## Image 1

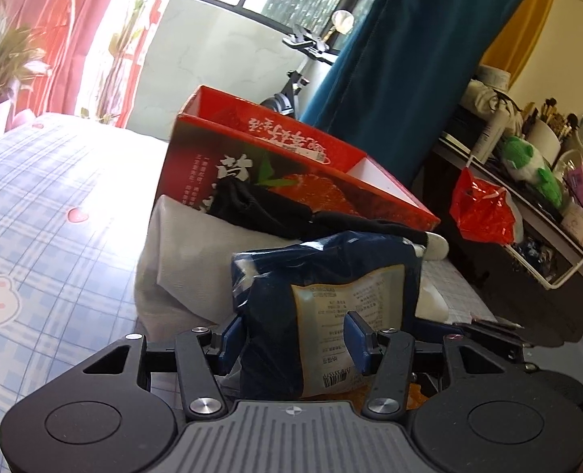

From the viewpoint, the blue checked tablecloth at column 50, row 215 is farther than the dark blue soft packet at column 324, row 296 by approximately 70mm.
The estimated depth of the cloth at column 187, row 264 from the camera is 179mm.
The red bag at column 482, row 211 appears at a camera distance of 509mm.
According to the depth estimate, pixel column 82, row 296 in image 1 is 187mm from the camera.
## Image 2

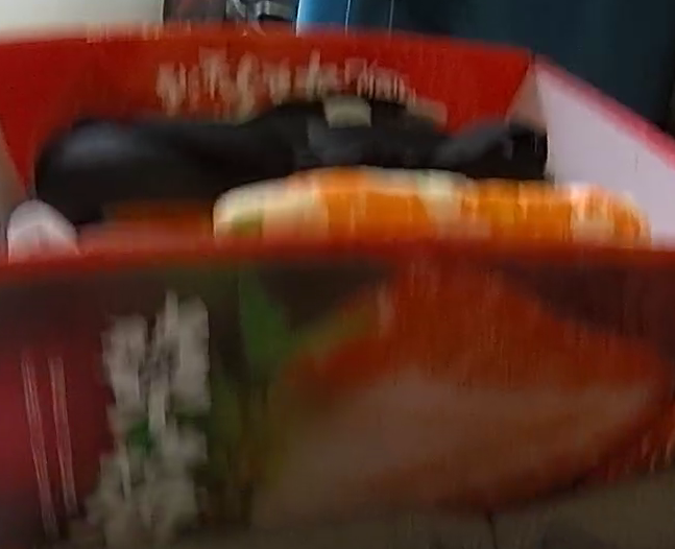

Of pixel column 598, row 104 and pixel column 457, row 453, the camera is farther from pixel column 598, row 104.
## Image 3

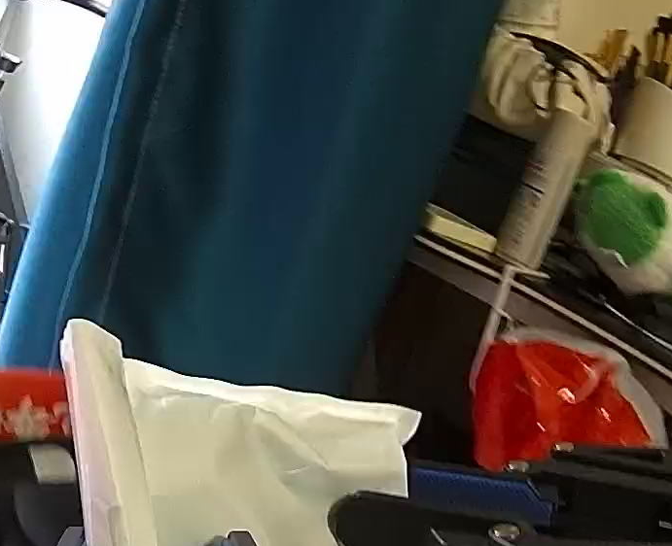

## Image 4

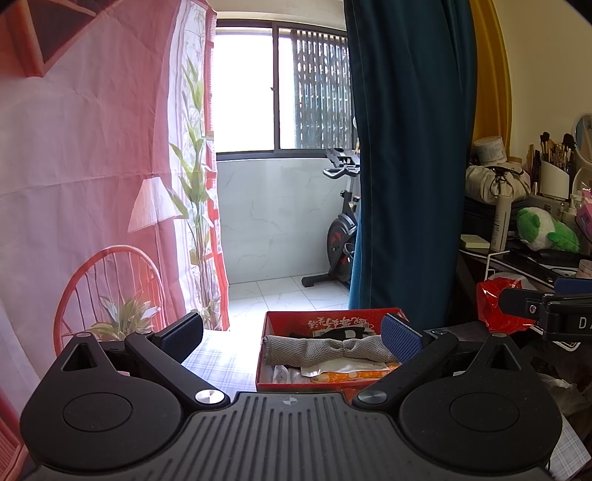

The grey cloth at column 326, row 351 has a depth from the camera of 466mm.
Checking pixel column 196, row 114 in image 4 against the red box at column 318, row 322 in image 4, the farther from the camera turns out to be pixel column 196, row 114 in image 4.
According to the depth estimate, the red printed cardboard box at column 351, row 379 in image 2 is 215mm from the camera.
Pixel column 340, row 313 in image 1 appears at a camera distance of 157mm.
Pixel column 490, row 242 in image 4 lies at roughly 645mm from the camera.
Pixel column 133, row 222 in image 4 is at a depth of 569mm.
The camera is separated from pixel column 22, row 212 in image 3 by 1407mm.
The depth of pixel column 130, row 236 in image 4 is 556mm.
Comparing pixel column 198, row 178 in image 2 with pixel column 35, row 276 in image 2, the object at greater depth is pixel column 198, row 178 in image 2.
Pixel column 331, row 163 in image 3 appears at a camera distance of 536mm.
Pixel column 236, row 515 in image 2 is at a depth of 231mm.
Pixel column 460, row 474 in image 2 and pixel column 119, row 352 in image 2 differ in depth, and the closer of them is pixel column 119, row 352 in image 2.
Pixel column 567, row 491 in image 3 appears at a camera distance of 220mm.
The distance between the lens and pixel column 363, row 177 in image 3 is 548mm.
